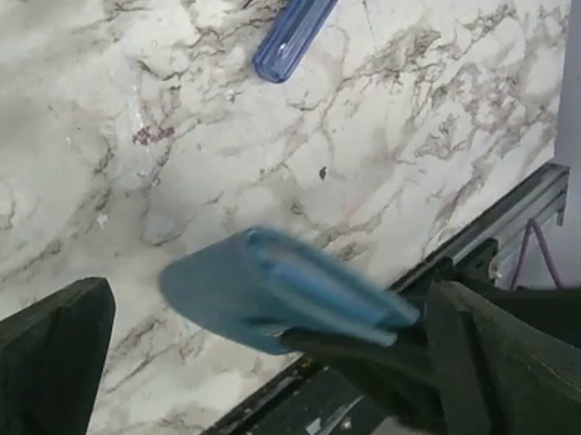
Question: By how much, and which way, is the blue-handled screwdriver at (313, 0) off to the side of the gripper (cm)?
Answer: 1.8 cm right.

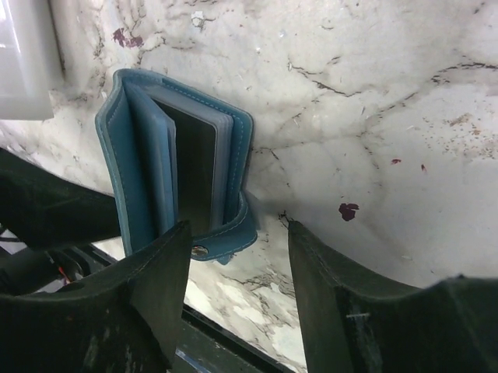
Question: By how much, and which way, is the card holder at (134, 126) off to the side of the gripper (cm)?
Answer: 4.4 cm left.

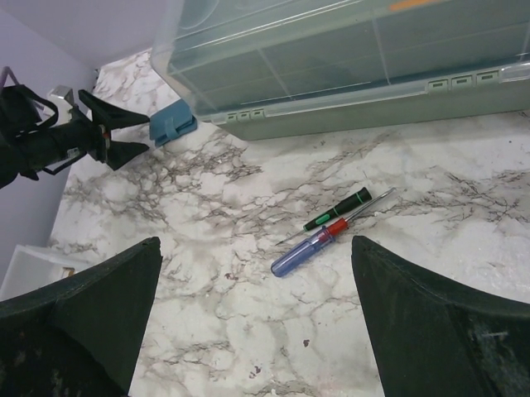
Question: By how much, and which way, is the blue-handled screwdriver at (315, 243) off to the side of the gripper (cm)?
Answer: 6.9 cm right.

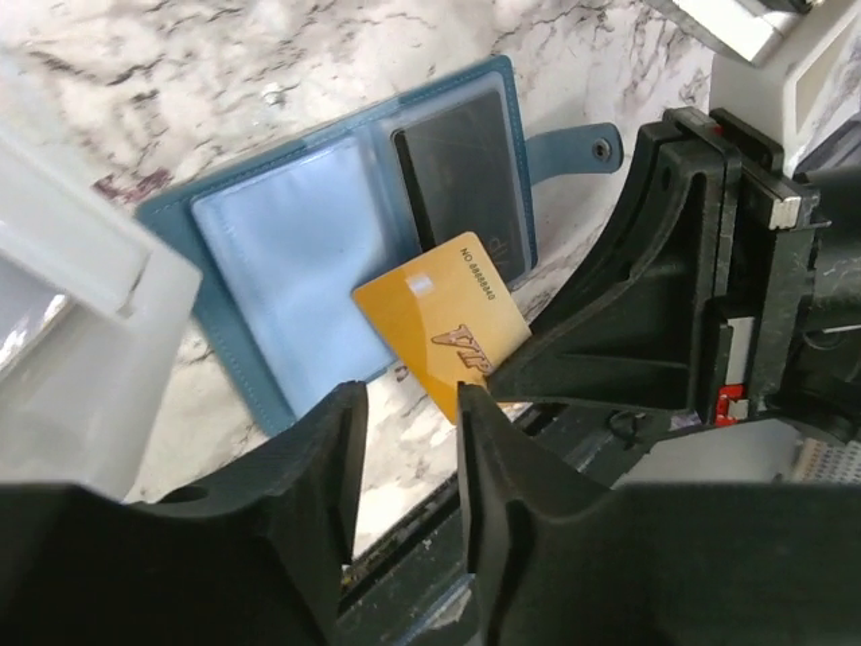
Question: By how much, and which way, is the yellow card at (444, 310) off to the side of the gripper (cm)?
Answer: 1.1 cm right.

